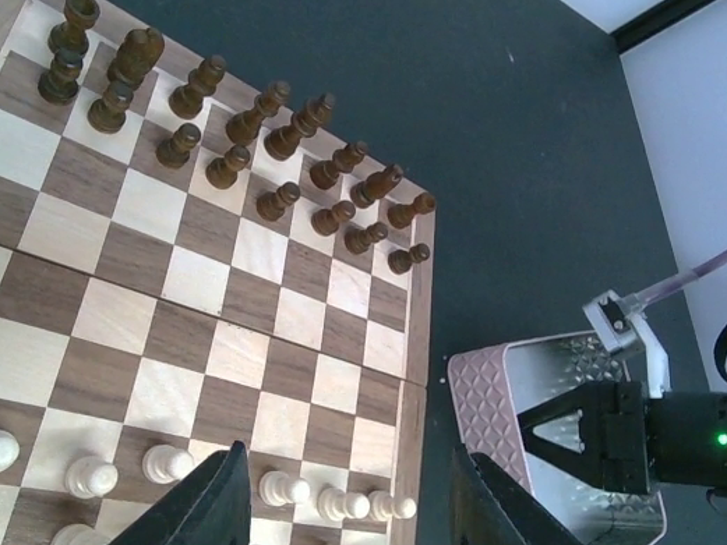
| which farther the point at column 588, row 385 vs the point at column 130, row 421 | the point at column 588, row 385 |
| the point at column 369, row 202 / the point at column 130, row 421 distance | 191 millimetres |
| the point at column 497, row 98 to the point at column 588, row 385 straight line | 316 millimetres |
